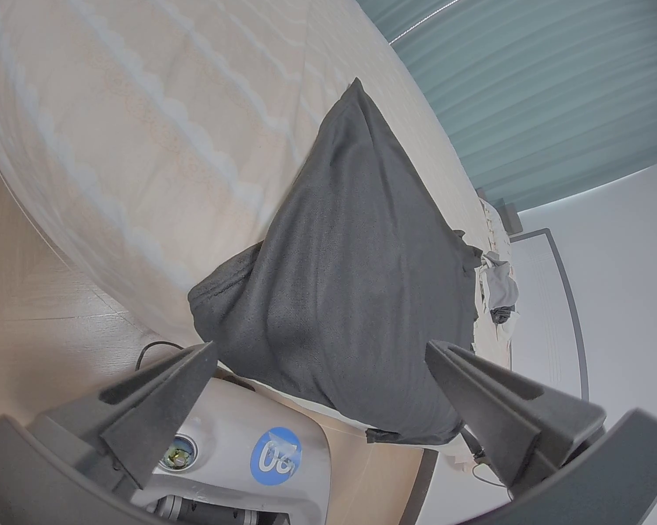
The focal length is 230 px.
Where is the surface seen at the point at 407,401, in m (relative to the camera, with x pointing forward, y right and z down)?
(0.278, 0.107, 0.189)

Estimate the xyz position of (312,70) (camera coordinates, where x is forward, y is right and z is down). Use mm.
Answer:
(248, -20, -261)

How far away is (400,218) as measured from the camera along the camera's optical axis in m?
0.315

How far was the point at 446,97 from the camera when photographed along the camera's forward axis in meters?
1.236

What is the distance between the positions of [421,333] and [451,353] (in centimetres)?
25.1

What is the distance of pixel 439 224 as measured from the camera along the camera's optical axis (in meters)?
0.455

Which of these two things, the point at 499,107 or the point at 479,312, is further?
the point at 499,107

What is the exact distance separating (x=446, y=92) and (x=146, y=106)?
178.6 cm

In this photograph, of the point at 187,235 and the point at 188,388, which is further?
the point at 187,235

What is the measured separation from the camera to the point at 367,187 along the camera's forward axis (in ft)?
0.855

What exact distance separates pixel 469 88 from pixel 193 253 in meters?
1.842

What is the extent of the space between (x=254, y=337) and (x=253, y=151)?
0.139m

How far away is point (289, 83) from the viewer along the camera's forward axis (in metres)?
0.207

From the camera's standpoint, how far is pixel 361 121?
0.285m

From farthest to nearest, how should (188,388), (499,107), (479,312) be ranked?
(499,107), (479,312), (188,388)

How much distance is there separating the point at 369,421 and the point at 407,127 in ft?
1.997

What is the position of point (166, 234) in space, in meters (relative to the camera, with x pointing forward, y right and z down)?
(0.119, -0.098, -0.015)

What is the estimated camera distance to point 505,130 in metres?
1.244

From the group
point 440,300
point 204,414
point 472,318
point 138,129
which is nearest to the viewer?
point 138,129

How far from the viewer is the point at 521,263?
4.580ft

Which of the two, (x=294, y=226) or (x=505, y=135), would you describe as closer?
(x=294, y=226)

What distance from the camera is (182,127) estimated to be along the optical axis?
0.400 feet

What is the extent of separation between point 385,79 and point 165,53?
614mm
